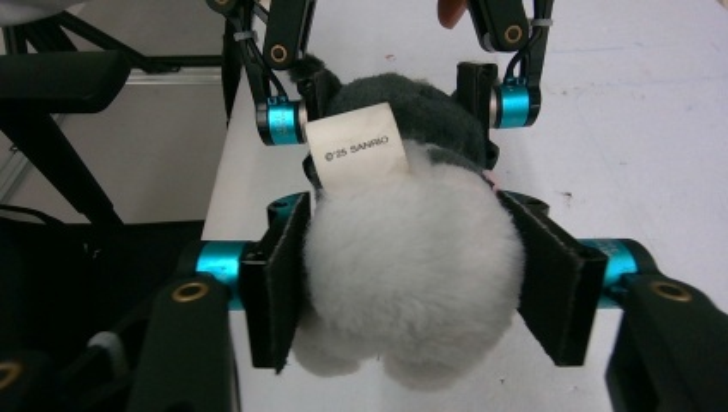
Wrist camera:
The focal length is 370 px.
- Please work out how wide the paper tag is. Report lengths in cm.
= 2.1
